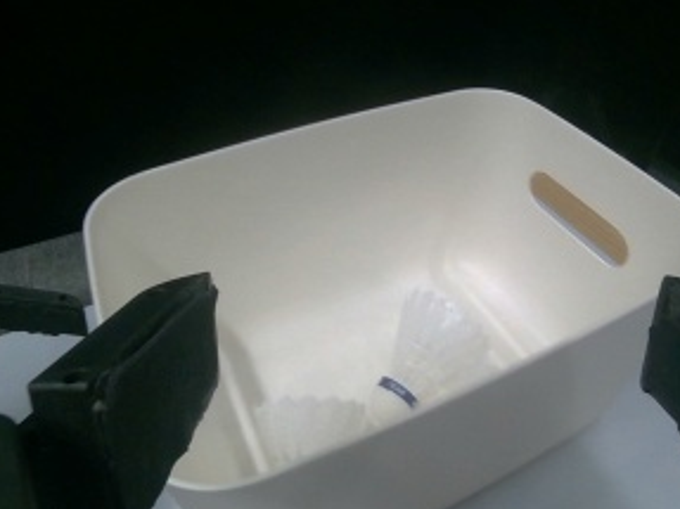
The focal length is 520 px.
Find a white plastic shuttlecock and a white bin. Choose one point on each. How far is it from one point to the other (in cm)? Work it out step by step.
White plastic shuttlecock: at (304, 422), depth ~ 31.9 cm
White bin: at (358, 209), depth ~ 34.6 cm
Offset in the image plane ~ 13.9 cm
Depth offset = 34.6 - 31.9 = 2.7 cm
Distance = sqrt(offset in the image plane**2 + depth offset**2) = sqrt(13.9**2 + 2.7**2) = 14.2 cm
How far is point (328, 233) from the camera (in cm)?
34.6
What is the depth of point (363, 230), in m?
0.360
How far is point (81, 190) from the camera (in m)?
1.199
